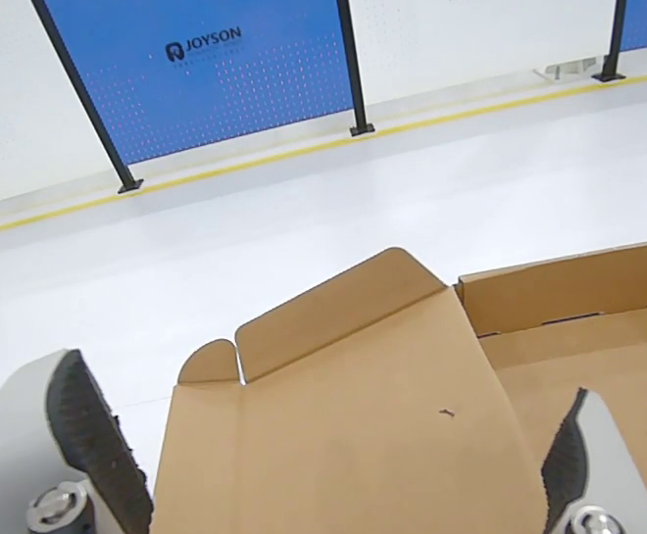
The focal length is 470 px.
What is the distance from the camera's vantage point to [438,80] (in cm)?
290.2

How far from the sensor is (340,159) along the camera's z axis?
8.759ft

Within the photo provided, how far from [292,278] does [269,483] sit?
1.545m

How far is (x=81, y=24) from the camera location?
275.2 centimetres

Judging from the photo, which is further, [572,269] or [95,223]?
[95,223]

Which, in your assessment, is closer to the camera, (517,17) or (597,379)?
(597,379)

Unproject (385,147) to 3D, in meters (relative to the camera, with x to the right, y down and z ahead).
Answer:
(0.331, -0.623, 2.663)

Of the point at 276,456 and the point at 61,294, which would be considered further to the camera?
the point at 61,294

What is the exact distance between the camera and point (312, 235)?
2074 mm

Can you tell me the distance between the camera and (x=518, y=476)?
0.238 m

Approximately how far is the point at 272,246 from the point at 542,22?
6.362ft

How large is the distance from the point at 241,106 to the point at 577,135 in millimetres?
1841

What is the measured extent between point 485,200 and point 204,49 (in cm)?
181.3

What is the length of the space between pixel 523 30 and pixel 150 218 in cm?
222.6

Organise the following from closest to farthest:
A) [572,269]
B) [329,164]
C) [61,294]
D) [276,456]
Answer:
[276,456], [572,269], [61,294], [329,164]

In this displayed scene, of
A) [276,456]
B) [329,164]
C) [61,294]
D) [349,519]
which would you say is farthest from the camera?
[329,164]

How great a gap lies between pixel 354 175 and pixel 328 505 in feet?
7.455

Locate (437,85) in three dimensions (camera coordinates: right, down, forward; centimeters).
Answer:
(65.4, -102.4, 291.9)

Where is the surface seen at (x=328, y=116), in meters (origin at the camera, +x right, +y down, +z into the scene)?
(0.033, -0.906, 3.097)

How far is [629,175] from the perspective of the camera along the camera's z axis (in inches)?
75.45

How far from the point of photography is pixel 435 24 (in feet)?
8.999

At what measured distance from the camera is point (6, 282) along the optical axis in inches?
89.85

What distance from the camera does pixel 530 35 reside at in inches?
108.31
